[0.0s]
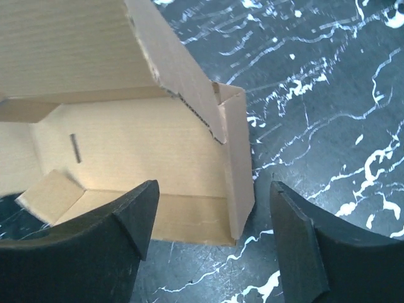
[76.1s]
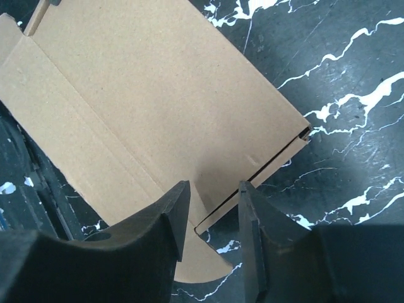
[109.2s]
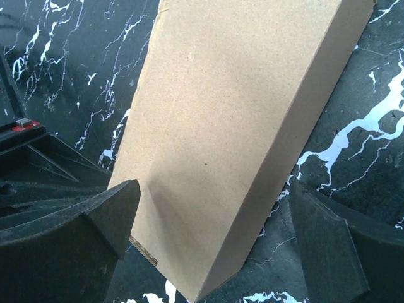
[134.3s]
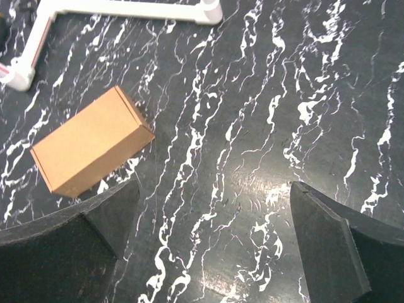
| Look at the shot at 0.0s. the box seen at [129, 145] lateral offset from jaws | left 0.079 metres |
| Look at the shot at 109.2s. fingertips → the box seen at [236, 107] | 0.045 metres |
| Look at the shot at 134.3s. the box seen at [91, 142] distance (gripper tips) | 0.361 metres |
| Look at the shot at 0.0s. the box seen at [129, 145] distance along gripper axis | 0.083 metres |
